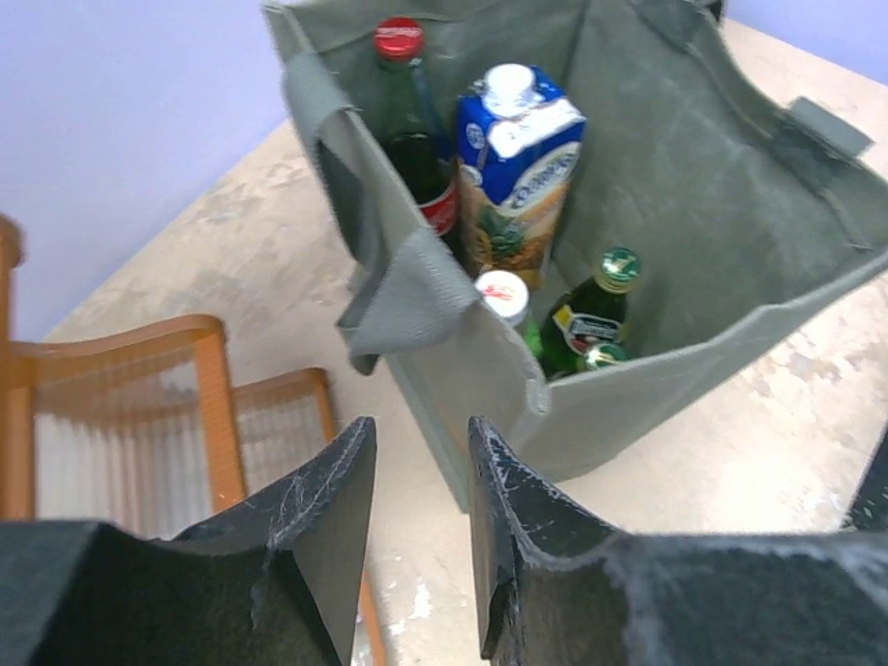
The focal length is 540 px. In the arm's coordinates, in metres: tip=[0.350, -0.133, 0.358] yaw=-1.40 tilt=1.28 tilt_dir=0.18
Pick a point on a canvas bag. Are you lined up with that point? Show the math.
Canvas bag: pixel (751, 211)
Spot straight below the gripper: (456, 541)
Gap right in the image ≈ 0.182 m
Gap up in the image ≈ 0.159 m
Image right, in the arm's axes = (cos(yaw), sin(yaw)) = (cos(-1.40), sin(-1.40)) = (0.170, -0.985)
Image up, in the arm's axes = (-sin(yaw), cos(yaw)) = (0.985, 0.170)
Move = gap right × image right + gap up × image up = 0.182 × (0.170, -0.985) + 0.159 × (0.985, 0.170) = (0.188, -0.152) m
Goal = tip + move = (0.350, -0.133) + (0.188, -0.152) = (0.538, -0.285) m
Distance to move = √(0.188² + (-0.152)²) = 0.242 m
Lined up (within 0.02 m)? 0.242 ≥ 0.02, so no
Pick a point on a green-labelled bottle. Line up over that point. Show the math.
Green-labelled bottle: pixel (587, 318)
Spot straight below the gripper: (456, 541)
Gap right in the image ≈ 0.100 m
Gap up in the image ≈ 0.137 m
Image right, in the arm's axes = (cos(yaw), sin(yaw)) = (cos(-1.40), sin(-1.40)) = (0.170, -0.985)
Image up, in the arm's axes = (-sin(yaw), cos(yaw)) = (0.985, 0.170)
Move = gap right × image right + gap up × image up = 0.100 × (0.170, -0.985) + 0.137 × (0.985, 0.170) = (0.152, -0.075) m
Goal = tip + move = (0.350, -0.133) + (0.152, -0.075) = (0.502, -0.208) m
Distance to move = √(0.152² + (-0.075)²) = 0.169 m
Lined up already (within 0.02 m)? 0.169 ≥ 0.02, so no
